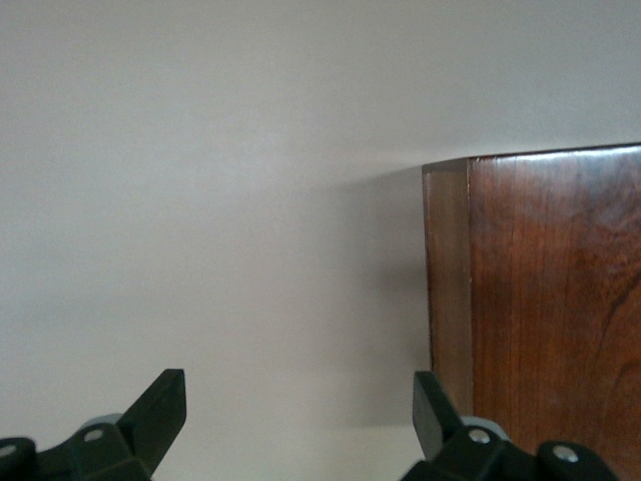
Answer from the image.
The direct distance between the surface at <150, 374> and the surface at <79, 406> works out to 6 inches.
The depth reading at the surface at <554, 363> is 15 inches.
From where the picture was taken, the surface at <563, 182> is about 14 inches away.
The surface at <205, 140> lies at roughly 22 inches from the camera.
